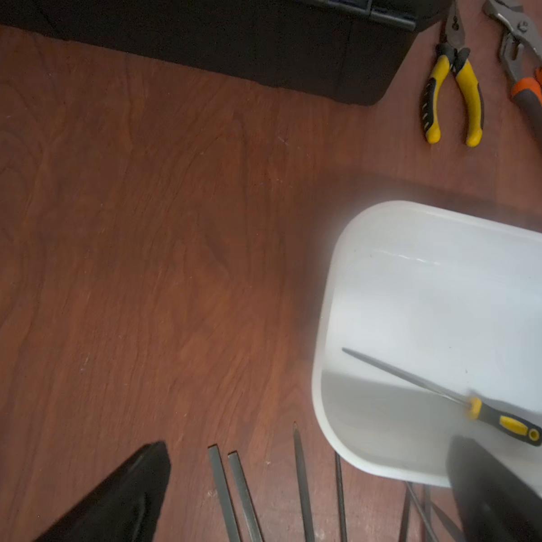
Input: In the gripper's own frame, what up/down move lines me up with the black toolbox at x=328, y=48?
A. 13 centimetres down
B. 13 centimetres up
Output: B
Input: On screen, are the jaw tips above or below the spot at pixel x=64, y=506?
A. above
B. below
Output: A
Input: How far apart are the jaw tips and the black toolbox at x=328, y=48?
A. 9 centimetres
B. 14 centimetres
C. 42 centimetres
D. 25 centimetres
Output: D
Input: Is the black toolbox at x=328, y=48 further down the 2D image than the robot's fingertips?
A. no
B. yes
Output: A
